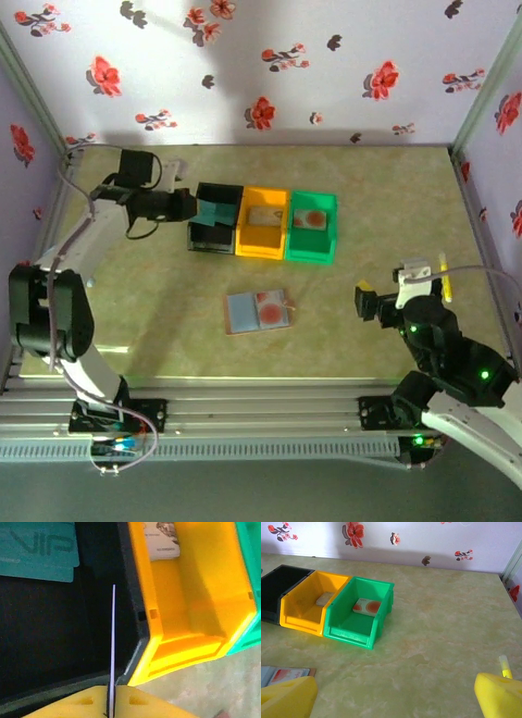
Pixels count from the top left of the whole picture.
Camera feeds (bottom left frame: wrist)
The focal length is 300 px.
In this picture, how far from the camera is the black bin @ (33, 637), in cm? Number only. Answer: 23.8
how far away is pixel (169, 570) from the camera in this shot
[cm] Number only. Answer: 32.3
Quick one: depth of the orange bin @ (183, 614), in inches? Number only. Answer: 12.9
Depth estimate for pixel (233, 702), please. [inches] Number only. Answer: 14.3
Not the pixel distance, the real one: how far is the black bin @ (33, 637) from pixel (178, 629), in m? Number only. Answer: 0.153
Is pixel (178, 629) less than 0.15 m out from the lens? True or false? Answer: false
